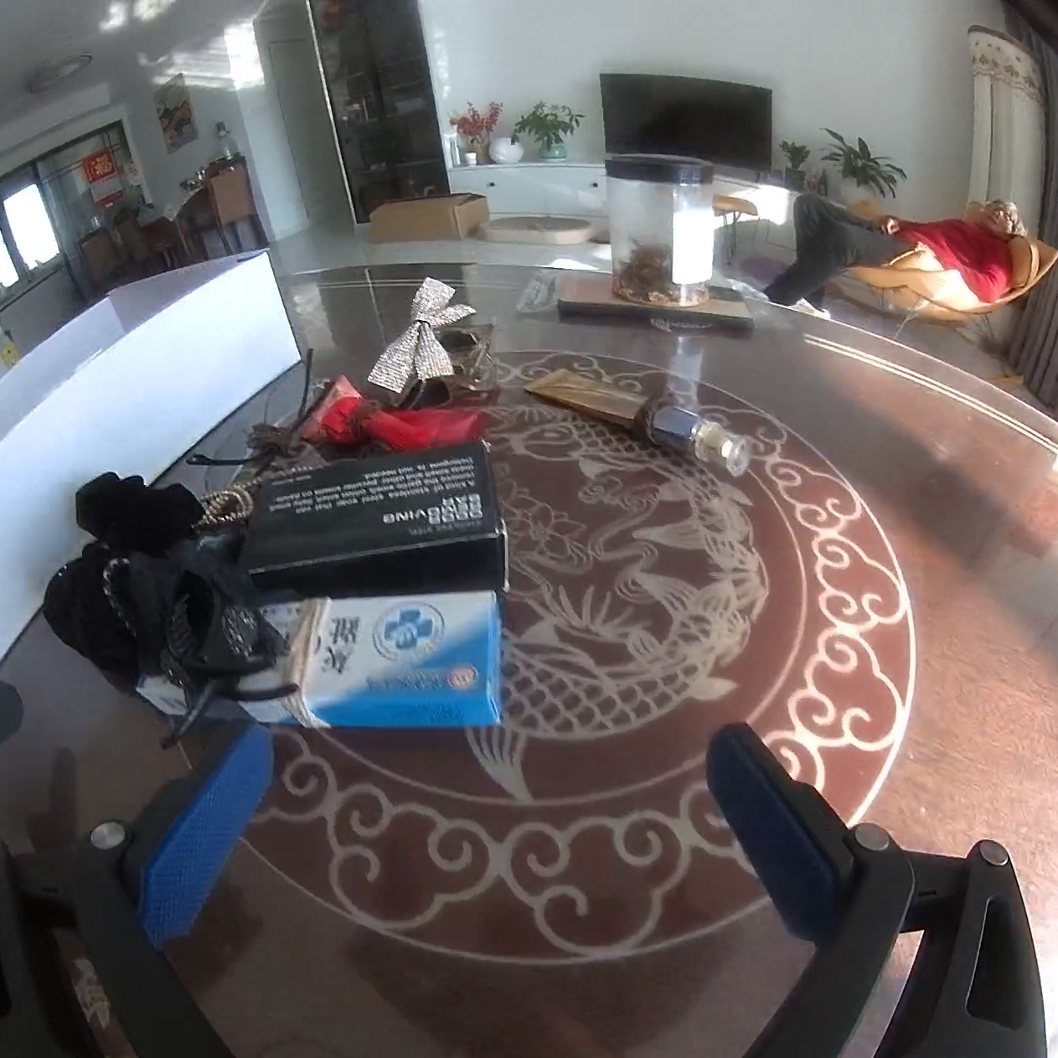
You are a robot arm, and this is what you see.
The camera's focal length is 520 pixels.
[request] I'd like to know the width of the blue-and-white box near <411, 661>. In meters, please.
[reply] I'd say 0.045 m.
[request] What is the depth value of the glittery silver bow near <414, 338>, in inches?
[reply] Estimated at 10.5 in.
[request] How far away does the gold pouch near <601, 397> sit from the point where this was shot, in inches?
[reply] The depth is 10.4 in.
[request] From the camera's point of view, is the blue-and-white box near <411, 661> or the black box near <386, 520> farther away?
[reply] The black box, it's more distant.
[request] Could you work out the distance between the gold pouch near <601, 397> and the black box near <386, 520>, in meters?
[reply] approx 0.148 m
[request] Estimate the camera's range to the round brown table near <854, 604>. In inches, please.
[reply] Around 6.9 in.
